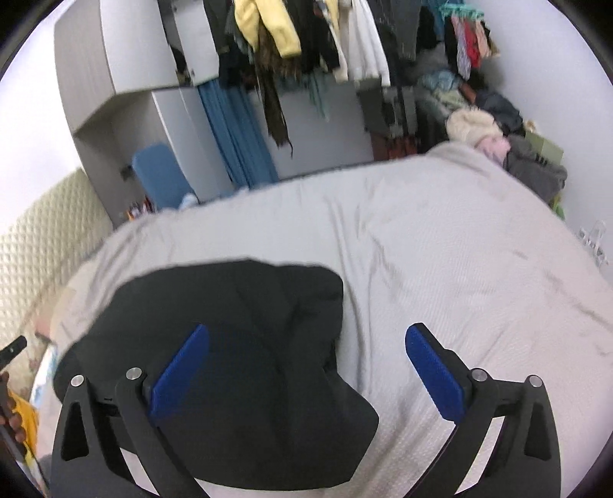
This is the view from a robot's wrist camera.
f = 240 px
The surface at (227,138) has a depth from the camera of 189.8 centimetres.
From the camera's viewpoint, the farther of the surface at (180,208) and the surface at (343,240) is the surface at (180,208).
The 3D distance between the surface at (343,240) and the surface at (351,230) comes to 4.1 centimetres.
